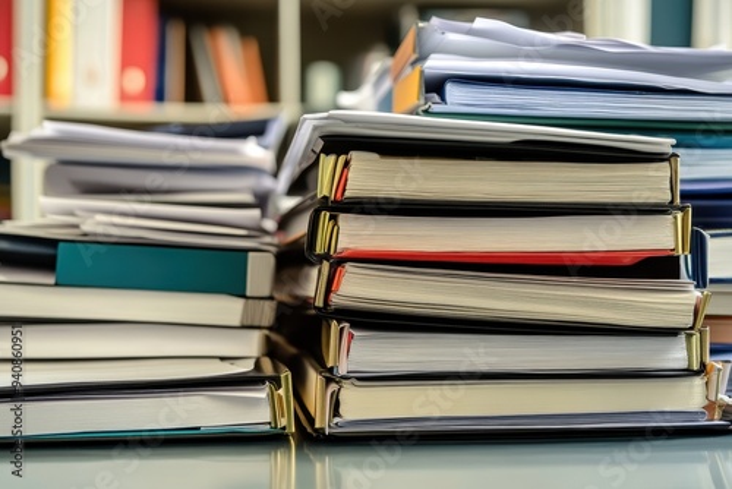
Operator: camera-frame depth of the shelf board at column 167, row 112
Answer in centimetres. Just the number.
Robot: 319.7
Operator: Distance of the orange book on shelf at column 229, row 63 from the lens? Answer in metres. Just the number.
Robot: 3.313
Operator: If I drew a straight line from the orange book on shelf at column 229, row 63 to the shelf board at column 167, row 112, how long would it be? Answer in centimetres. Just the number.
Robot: 23.6
